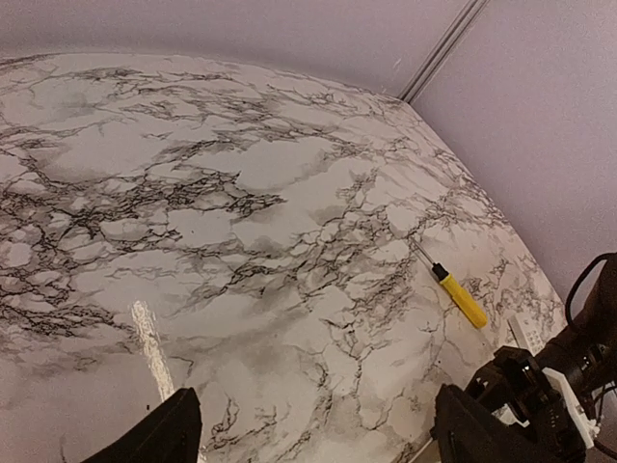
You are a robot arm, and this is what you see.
In this image, the depth of the yellow-handled screwdriver seen at (461, 297) is roughly 36.0 cm.
In camera coordinates, pixel (196, 212) has a depth of 27.4 cm.
Straight-line distance, pixel (196, 212) to pixel (221, 218): 2.3 cm.
